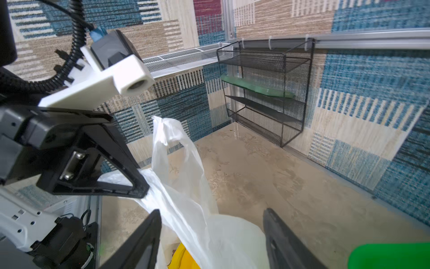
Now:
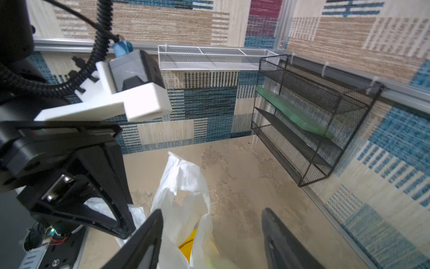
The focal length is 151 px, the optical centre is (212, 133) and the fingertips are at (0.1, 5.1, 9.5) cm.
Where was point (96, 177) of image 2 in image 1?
[104, 147]
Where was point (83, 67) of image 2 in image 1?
[67, 58]
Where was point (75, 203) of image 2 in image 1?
[89, 181]
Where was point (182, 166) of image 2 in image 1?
[165, 122]
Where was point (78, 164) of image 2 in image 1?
[86, 138]
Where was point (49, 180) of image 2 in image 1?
[63, 160]
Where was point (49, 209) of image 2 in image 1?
[69, 187]
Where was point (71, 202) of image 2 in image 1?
[86, 181]
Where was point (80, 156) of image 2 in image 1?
[86, 131]
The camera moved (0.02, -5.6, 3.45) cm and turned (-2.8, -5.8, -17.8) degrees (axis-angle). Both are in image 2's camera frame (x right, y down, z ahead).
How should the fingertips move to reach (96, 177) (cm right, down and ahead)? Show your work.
In image 1: (104, 147)
Lens distortion: small
Corrected for the turn = (104, 147) rotated by (2.8, 5.8, 17.8) degrees = (127, 110)
Shift in y = 110 - 177 = -67 px
Pixels from centre = 110 - 133 = -23 px
Depth = (focal length × move down - pixels from centre × move ahead) / shift = (151 × (-5.6) - (-23) × 3.45) / (-67) = (-845.6 - (-79.35)) / (-67) = -766.25 / (-67) = 11.4 cm
Right of the camera ≈ -8.8 cm
Down from the camera ≈ 3.1 cm
Offset = (right, down, depth) - fingertips = (-8.8, 3.1, 11.4) - (0.1, 5.1, 9.5) = (-8.9, -2.0, 1.9) cm
Between the fingers? no
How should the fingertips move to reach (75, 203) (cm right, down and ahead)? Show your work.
In image 1: (89, 181)
Lens distortion: small
Corrected for the turn = (89, 181) rotated by (2.8, 5.8, 17.8) degrees = (106, 136)
Shift in y = 136 - 203 = -67 px
Pixels from centre = 136 - 133 = 3 px
Depth = (focal length × move down - pixels from centre × move ahead) / shift = (151 × (-5.6) - 3 × 3.45) / (-67) = (-845.6 - 10.35) / (-67) = -855.95 / (-67) = 12.8 cm
Right of the camera ≈ -11.7 cm
Down from the camera ≈ 5.5 cm
Offset = (right, down, depth) - fingertips = (-11.7, 5.5, 12.8) - (0.1, 5.1, 9.5) = (-11.8, 0.4, 3.3) cm
Between the fingers? no
